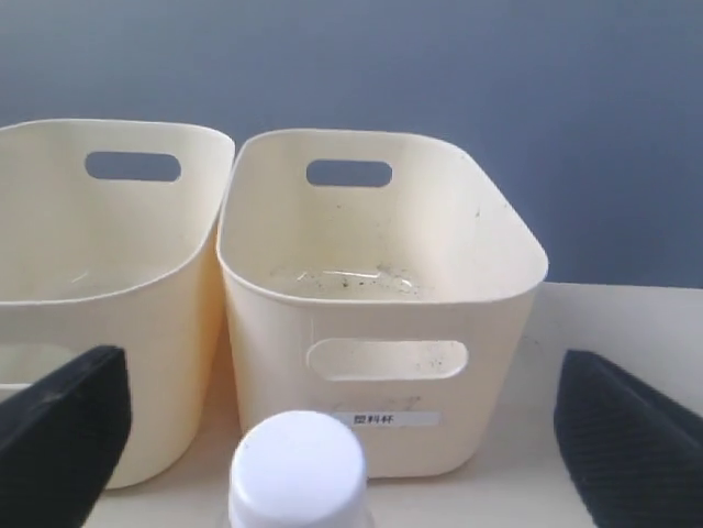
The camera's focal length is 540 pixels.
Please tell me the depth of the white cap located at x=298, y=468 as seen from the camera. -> about 6.1 in
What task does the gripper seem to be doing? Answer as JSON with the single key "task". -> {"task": "picking up a white object, probably to sort it into a bin"}
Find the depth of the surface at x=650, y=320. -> about 19.1 in
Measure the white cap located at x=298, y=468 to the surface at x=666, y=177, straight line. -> about 31.3 in
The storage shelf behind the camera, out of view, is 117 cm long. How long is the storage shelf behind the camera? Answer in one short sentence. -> The storage shelf is 117 cm long.
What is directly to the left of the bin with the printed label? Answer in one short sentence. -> Another cream-coloured bin is directly to its left.
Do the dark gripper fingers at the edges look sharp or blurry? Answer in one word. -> Blurry
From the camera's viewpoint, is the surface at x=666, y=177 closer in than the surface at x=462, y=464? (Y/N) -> N
